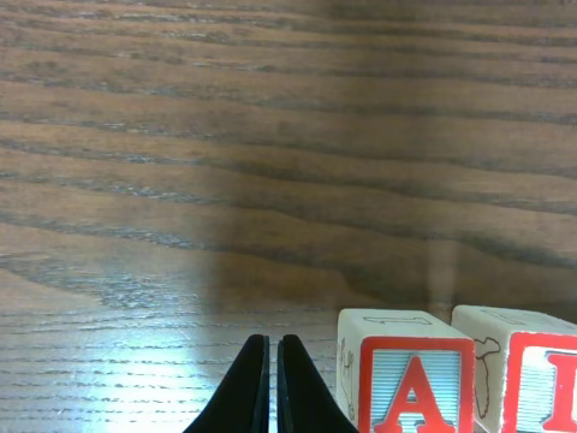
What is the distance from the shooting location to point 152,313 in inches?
4.87

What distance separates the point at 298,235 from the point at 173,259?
1.62 inches

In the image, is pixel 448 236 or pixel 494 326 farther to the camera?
pixel 448 236

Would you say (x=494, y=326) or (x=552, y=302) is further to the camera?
(x=552, y=302)

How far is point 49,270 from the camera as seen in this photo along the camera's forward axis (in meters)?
0.12

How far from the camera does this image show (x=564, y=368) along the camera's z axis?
0.330 ft

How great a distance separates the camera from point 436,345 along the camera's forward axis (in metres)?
0.10

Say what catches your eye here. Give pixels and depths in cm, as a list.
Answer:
- block [406, 387]: 9.8 cm

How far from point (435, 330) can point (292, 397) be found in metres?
0.06

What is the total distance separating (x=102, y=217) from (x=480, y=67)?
0.13 meters

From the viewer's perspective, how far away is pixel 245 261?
12.6 centimetres

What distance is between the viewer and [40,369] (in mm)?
121

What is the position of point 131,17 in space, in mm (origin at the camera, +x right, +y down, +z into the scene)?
(-51, -64, 123)

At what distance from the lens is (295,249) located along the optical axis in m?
0.13

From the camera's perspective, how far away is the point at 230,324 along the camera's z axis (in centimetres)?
12.5

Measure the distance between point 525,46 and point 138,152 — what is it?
0.13 m

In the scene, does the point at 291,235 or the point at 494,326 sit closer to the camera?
the point at 494,326

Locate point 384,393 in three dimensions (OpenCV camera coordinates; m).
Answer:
(0.024, 0.044, 0.098)
